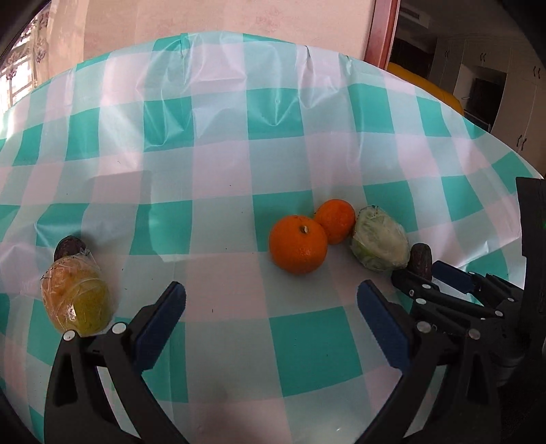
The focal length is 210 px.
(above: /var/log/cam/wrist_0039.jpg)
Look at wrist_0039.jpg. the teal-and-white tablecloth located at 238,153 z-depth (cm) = 19.7
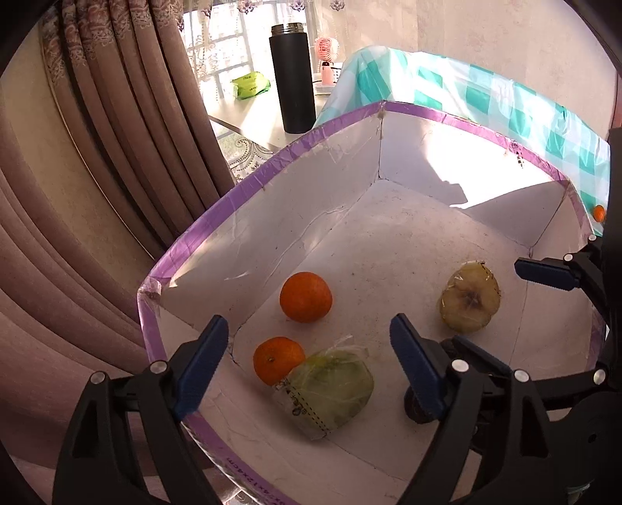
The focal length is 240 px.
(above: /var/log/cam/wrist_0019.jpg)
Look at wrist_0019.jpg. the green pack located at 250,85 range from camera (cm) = 67.0
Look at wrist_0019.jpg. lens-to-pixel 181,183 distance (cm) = 60.0
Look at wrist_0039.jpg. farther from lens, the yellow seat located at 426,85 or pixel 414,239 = yellow seat located at 426,85
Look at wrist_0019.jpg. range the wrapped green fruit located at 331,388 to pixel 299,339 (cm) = 6.9
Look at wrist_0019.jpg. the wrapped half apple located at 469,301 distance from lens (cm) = 16.4
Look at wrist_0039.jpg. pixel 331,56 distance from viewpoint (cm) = 17.2
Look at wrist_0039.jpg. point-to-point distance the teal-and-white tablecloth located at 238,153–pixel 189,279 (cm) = 12.6
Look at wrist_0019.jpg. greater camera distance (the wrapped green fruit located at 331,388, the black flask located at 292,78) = black flask
